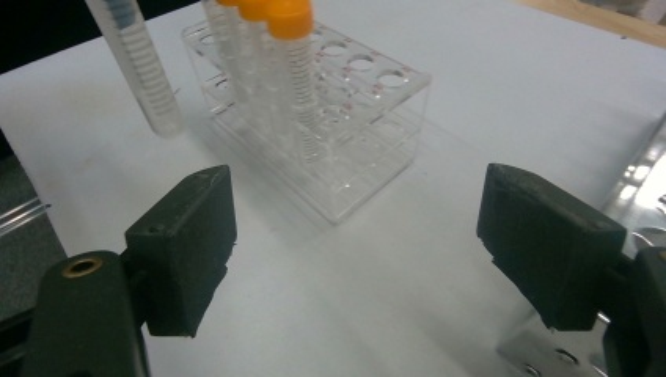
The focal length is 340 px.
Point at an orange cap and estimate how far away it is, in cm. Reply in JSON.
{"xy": [292, 22], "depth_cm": 14.5}
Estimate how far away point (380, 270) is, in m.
0.200
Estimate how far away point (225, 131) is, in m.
0.279
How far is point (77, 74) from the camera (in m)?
0.337
